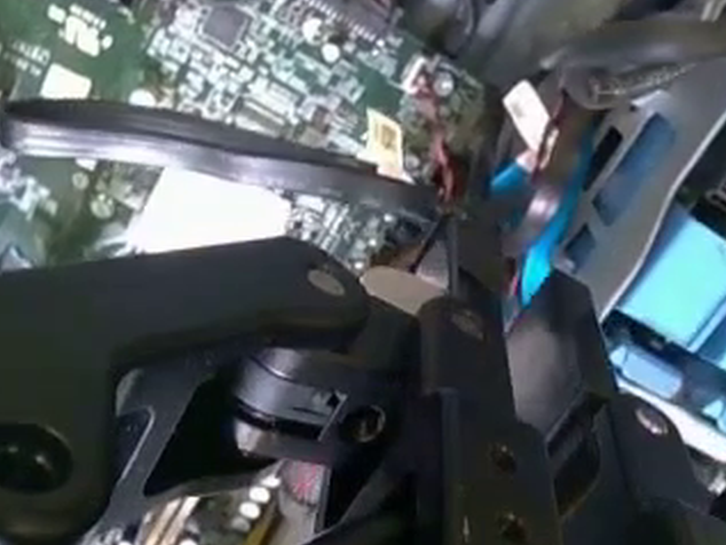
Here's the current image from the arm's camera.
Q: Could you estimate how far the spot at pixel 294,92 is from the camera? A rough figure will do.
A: roughly 32 centimeters
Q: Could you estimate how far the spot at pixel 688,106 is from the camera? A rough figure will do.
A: roughly 21 centimeters
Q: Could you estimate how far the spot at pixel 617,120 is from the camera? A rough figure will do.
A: roughly 25 centimeters
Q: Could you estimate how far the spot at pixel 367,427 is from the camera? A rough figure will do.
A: roughly 11 centimeters
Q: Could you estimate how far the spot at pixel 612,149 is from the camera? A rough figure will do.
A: roughly 25 centimeters
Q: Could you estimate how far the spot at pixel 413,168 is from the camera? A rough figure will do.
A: roughly 32 centimeters
